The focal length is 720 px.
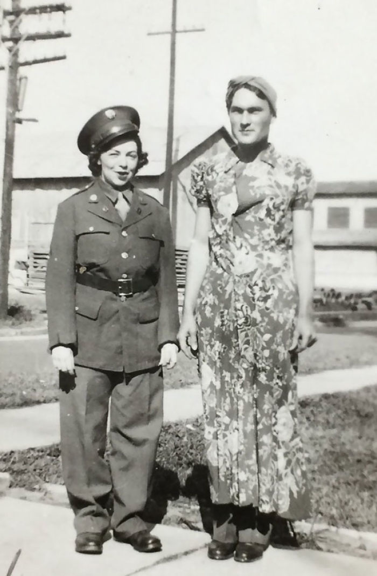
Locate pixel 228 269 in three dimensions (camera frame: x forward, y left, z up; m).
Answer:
(2.73, -0.15, 0.07)

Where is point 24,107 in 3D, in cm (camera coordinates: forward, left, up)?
(453, 103, 114)

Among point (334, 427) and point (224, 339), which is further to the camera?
point (334, 427)

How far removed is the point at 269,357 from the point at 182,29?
1.86m

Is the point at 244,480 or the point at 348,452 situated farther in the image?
the point at 348,452

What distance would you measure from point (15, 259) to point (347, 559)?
4.42 metres

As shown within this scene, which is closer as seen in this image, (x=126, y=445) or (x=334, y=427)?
(x=126, y=445)

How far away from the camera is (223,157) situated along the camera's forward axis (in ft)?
9.27

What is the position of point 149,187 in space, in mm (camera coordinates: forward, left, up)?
(4727, 254, 665)

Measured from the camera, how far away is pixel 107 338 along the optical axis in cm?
285

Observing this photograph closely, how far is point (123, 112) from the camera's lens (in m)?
2.93

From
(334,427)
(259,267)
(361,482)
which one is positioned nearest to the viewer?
(259,267)

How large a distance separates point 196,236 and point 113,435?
870 millimetres

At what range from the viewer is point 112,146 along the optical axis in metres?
2.85

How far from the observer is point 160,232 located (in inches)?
117

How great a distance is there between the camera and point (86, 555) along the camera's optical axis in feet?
9.05

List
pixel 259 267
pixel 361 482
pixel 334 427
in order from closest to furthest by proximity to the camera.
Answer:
1. pixel 259 267
2. pixel 361 482
3. pixel 334 427

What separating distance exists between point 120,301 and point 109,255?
189 mm

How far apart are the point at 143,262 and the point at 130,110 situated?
0.65 m

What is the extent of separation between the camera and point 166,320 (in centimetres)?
294

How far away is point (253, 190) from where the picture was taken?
8.87 feet

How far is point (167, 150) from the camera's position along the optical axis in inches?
200

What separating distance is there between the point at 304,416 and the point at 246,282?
8.18 ft
